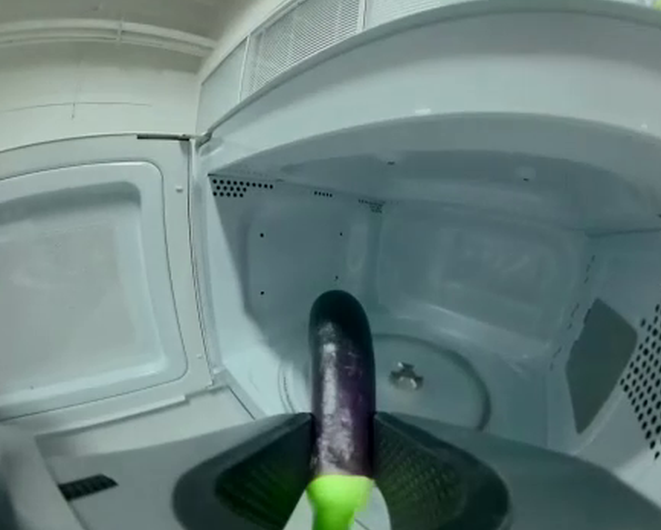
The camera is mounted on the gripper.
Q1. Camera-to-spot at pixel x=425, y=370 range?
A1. 21.1 cm.

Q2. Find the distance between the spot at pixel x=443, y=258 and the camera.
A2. 31.2 cm.

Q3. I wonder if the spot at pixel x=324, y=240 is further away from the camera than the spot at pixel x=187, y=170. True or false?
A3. True.

